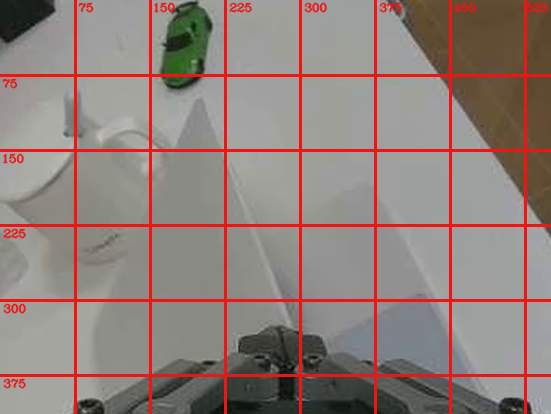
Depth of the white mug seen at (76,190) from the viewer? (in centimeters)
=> 41.9
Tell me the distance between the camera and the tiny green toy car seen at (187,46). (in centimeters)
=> 52.8
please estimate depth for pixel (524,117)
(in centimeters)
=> 124.0
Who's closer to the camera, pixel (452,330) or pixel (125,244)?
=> pixel (452,330)
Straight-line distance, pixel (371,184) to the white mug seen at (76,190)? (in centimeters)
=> 19.3
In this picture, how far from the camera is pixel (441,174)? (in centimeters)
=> 38.7
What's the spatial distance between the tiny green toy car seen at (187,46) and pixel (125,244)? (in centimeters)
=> 17.7
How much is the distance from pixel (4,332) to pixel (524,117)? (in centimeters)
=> 105.9
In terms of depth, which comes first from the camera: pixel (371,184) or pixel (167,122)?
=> pixel (371,184)
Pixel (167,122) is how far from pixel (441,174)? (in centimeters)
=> 23.0
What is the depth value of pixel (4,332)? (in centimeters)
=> 47.1
